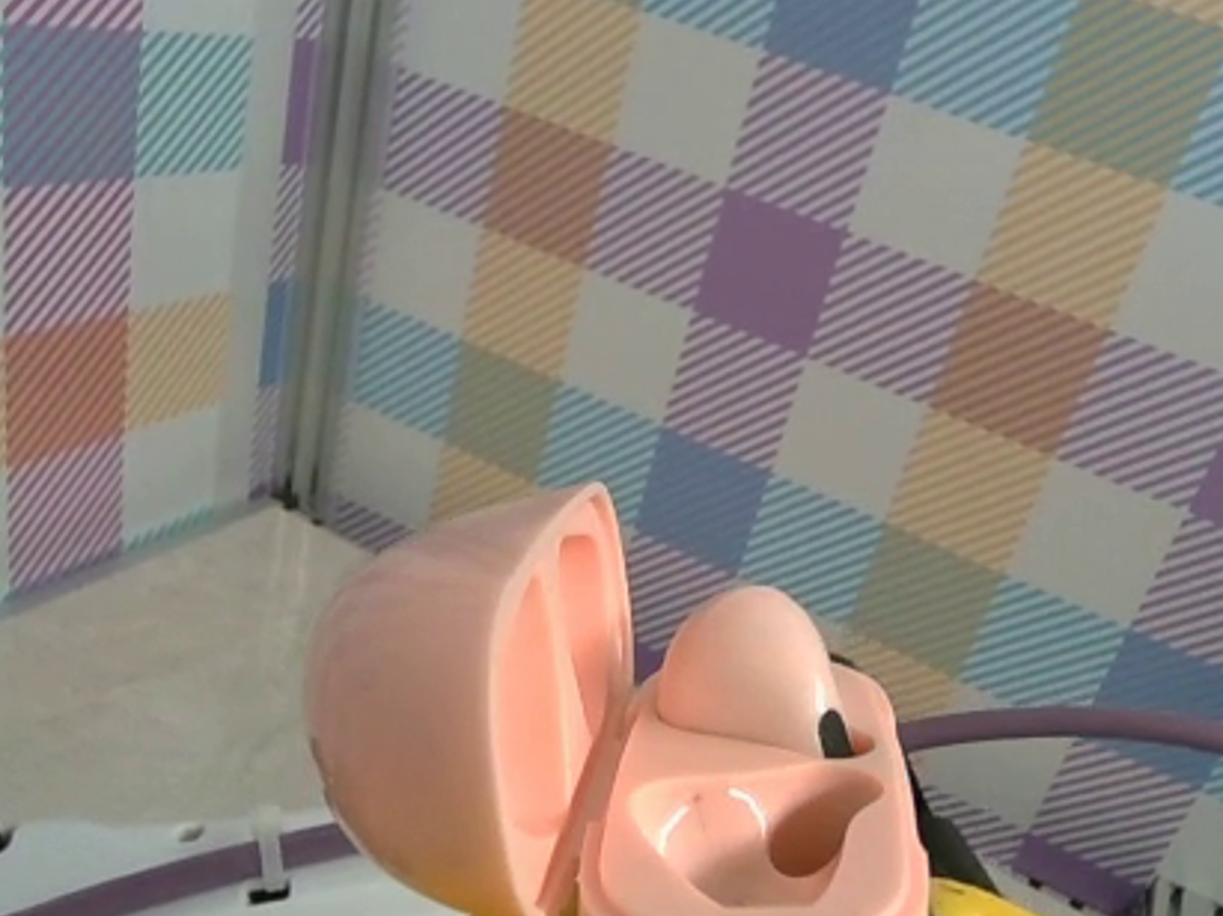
Of the lid and the seated earbud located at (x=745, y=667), the smaller one in real life is the seated earbud.
Which way the seated earbud moves to reach the lid, left or right in the image: left.
